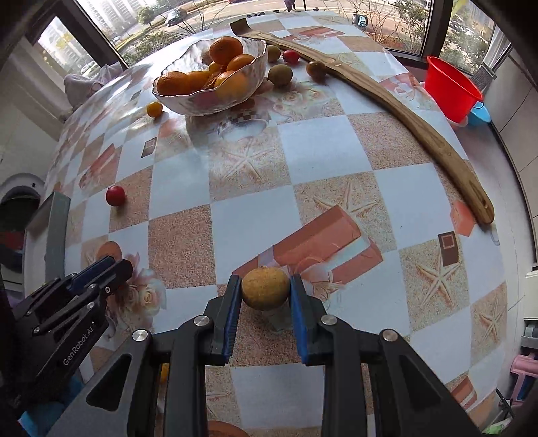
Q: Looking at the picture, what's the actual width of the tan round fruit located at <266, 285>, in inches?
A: 1.0in
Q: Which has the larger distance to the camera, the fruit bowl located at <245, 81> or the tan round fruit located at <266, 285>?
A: the fruit bowl
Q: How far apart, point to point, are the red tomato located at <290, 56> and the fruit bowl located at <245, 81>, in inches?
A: 3.9in
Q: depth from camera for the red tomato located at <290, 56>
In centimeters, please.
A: 18.4cm
